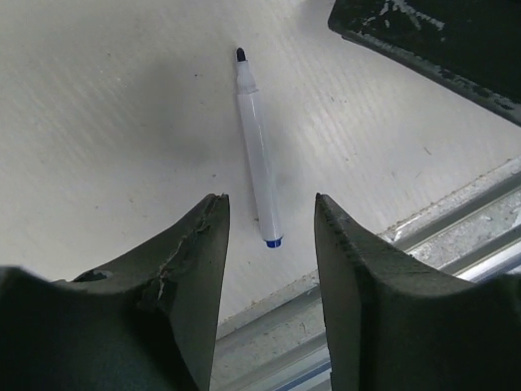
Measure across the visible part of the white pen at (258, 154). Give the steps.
True size ≈ 9.2 cm
Edges: (239, 48), (275, 247)
Apparent size = √((275 - 239)² + (247 - 48)²) = 202 px
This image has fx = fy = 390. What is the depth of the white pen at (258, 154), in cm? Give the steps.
Depth = focal length · true size / apparent size = 390 · 9.2 / 202 = 17.8 cm
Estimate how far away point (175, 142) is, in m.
0.164
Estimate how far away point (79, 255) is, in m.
0.178
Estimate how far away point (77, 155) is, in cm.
16.2
